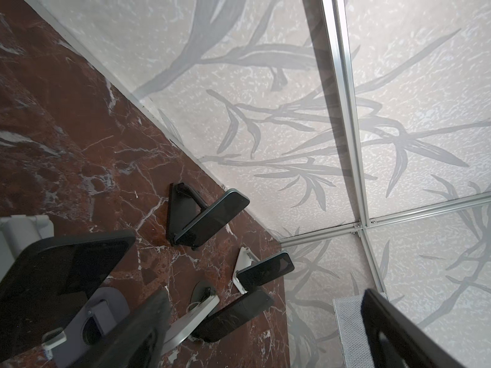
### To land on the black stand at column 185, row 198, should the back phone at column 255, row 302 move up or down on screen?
up

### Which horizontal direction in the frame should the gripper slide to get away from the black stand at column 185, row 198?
right

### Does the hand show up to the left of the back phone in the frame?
no

